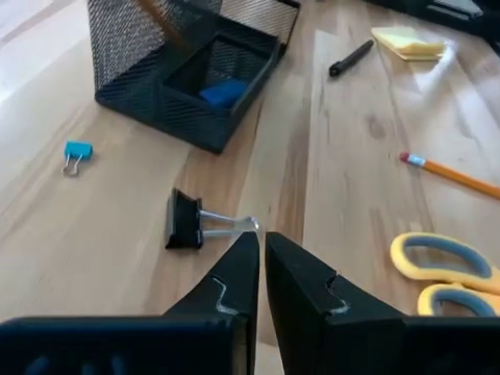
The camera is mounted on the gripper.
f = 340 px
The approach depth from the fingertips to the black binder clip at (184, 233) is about 3.0 inches.
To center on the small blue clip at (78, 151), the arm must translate left.
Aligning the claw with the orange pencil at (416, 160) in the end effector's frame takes 5.9 inches to the right and 0.9 inches down.
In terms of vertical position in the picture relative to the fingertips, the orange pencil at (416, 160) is further up.
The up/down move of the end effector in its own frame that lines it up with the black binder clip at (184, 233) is 1.4 inches down.
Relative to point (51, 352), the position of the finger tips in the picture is higher.
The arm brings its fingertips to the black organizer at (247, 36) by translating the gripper 0.0 inches to the left, 3.4 inches up and 10.9 inches forward.
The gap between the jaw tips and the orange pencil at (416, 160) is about 9.7 inches.
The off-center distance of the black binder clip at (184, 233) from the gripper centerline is 1.6 inches to the left.
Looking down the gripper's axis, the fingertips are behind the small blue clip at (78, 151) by 4.7 inches.
